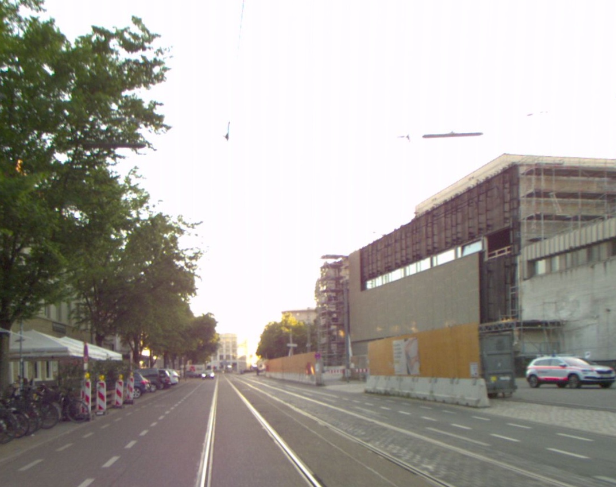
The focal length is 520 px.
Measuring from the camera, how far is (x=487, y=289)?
2207 inches

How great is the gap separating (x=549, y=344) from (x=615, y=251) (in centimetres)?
872

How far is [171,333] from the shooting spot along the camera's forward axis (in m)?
44.6

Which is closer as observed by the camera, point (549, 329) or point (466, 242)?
point (549, 329)

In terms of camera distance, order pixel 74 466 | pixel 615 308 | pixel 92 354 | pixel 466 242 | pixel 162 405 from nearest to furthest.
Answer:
pixel 74 466 < pixel 92 354 < pixel 162 405 < pixel 615 308 < pixel 466 242

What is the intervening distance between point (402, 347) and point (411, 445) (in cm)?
1610

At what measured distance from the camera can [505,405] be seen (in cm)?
1976

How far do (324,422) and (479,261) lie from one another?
148ft

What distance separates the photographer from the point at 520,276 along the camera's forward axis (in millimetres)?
51352

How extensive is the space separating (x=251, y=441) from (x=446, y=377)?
12.5 m

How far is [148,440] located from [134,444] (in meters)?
0.48

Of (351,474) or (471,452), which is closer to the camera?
(351,474)

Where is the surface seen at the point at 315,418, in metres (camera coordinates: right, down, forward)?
(0.22, 5.35, 15.67)

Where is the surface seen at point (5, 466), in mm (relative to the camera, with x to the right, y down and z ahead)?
(-5568, 3967, 8231)

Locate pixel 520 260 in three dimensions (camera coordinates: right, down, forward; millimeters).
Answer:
(18336, 2090, 51736)

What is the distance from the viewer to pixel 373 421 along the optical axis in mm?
14731

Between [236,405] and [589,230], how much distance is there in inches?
1368

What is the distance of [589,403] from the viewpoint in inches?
754

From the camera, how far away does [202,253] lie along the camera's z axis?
29.9m

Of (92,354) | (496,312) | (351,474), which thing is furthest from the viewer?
(496,312)

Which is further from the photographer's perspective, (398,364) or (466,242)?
(466,242)

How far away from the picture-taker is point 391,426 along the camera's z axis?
1370 cm

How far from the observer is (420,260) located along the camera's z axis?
225 feet
